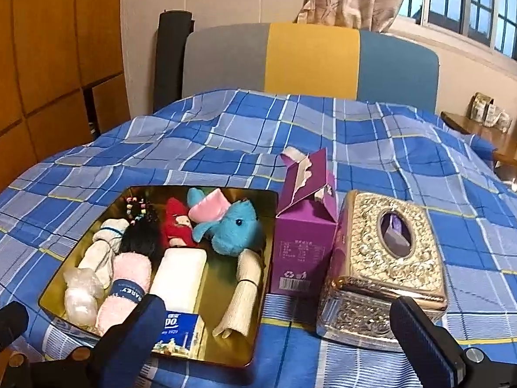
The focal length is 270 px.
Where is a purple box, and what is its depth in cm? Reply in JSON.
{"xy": [307, 217], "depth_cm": 25.2}
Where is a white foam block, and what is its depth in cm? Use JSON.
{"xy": [178, 277], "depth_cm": 30.7}
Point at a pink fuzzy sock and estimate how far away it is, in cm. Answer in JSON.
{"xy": [131, 267], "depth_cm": 29.5}
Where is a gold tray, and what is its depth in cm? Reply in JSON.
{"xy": [234, 350], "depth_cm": 25.6}
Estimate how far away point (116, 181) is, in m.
0.53
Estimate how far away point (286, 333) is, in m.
0.28
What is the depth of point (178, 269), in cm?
31.6
